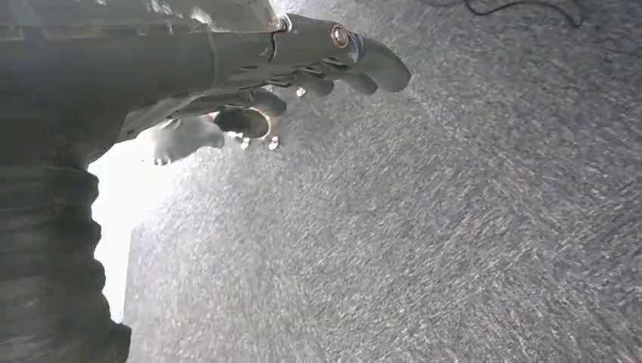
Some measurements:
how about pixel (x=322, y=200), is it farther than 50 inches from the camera No.
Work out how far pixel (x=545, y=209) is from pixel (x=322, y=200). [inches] 19.8 inches.
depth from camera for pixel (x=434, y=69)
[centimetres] 74.6 centimetres.
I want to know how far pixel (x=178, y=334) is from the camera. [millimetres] 1157 millimetres.
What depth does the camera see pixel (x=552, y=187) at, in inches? 19.8 inches.
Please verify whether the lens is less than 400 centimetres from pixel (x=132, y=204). Yes.
